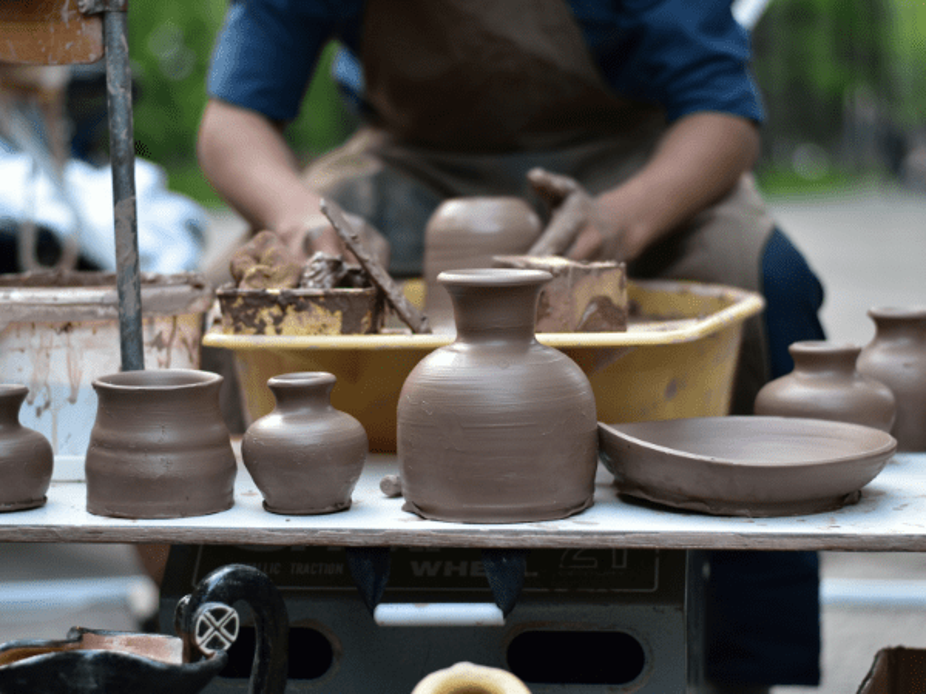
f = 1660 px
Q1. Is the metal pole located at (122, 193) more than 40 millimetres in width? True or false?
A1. false

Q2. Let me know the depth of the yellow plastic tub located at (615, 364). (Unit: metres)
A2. ~1.547 metres

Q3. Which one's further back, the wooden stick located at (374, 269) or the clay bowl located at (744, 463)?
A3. the wooden stick

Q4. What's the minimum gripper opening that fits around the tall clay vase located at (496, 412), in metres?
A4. ~0.155 metres

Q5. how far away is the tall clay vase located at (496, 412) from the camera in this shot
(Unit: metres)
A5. ~1.309 metres

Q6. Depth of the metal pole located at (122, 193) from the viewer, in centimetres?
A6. ~149.6 centimetres

